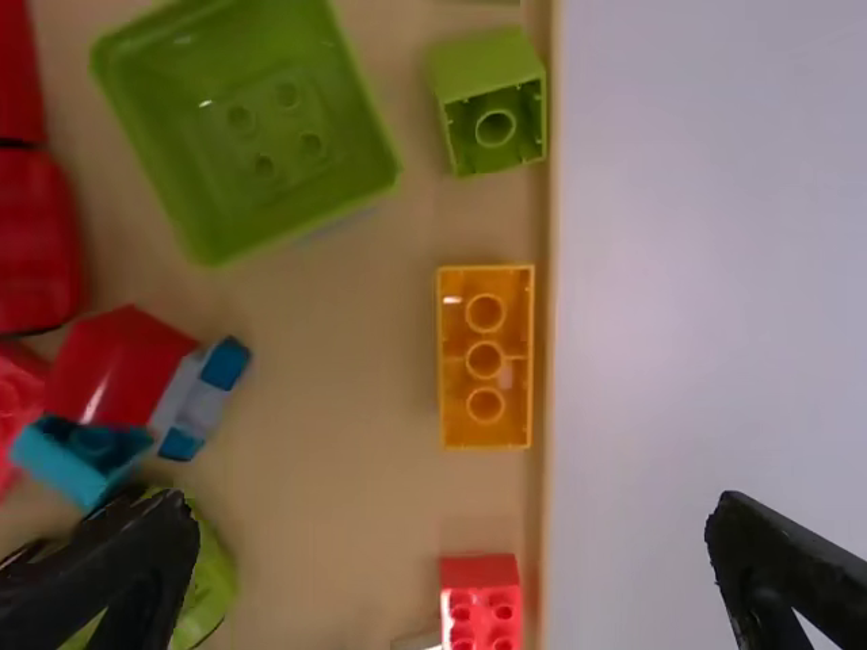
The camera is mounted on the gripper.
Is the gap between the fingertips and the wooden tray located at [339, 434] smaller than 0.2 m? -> yes
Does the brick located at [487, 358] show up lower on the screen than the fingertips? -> No.
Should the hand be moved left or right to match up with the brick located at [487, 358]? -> From what I can see, right.
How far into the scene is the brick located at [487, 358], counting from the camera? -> It's about 0.179 m away.
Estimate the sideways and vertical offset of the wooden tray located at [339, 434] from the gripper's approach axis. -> Move the gripper 0.042 m left and 0.055 m down.
